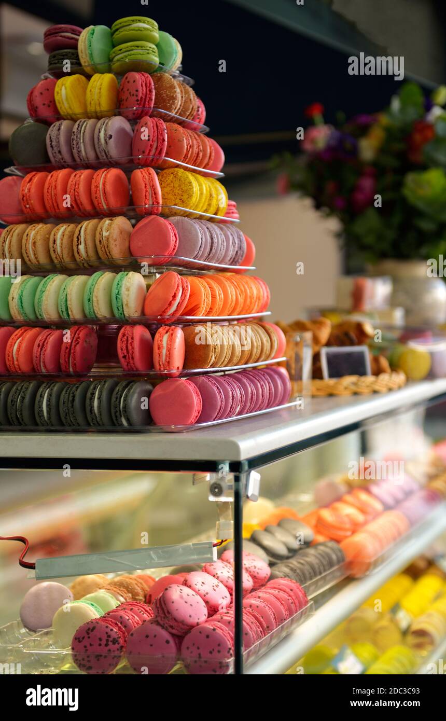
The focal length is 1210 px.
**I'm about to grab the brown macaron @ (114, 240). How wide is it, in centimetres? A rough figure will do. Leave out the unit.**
4

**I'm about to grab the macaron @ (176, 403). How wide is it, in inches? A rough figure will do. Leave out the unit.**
2

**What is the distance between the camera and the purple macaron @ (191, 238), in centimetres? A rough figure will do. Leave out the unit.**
108

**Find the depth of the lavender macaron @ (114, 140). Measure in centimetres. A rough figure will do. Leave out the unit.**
108

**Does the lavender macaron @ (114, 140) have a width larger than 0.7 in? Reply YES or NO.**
YES

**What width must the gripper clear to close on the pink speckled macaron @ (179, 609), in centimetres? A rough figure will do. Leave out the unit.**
5

